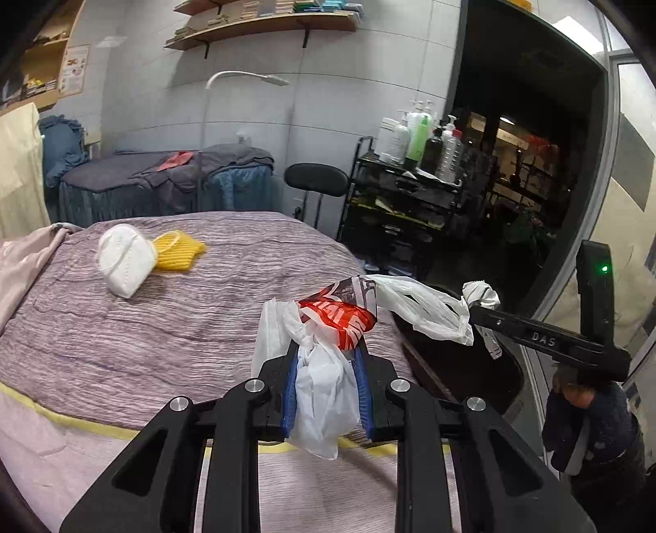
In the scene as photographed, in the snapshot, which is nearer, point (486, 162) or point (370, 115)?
point (370, 115)

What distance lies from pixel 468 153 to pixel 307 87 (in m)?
2.10

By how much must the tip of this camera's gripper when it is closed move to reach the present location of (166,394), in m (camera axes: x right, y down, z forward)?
(-0.158, 0.081, 0.056)

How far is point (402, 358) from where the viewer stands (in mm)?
263

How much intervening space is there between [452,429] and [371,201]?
0.77 m

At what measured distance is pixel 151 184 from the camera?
0.67 metres

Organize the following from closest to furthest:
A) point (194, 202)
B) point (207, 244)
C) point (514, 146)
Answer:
point (207, 244), point (194, 202), point (514, 146)

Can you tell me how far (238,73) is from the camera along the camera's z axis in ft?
2.15

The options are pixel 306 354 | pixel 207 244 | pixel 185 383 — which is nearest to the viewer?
pixel 306 354

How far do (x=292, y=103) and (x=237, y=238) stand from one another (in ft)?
3.53

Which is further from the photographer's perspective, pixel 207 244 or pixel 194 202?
pixel 194 202

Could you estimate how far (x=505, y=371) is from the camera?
36.8 centimetres

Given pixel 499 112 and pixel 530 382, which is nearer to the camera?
pixel 530 382

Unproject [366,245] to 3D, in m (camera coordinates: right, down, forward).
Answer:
(0.130, -0.102, 0.866)

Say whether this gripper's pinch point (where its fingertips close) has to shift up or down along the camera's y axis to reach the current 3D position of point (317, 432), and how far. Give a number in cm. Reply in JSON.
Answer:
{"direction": "down", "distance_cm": 2.0}

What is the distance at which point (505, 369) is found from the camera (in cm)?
36.8

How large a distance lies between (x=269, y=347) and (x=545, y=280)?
175.3cm

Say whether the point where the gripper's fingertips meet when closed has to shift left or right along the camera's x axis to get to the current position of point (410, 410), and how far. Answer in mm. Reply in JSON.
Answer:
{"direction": "right", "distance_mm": 24}

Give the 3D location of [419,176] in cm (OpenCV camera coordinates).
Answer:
(27.0, -29.7, 68.2)

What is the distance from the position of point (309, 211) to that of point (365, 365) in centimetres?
122.7

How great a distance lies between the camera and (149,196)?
683 mm

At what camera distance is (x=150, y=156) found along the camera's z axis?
3.619 feet

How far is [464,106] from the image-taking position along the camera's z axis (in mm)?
2113

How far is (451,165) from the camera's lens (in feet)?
2.23

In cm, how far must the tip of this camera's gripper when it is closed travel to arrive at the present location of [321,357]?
3.5

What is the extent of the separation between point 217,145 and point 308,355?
1276mm

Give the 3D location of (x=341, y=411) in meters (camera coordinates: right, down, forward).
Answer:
(0.004, 0.050, 0.083)
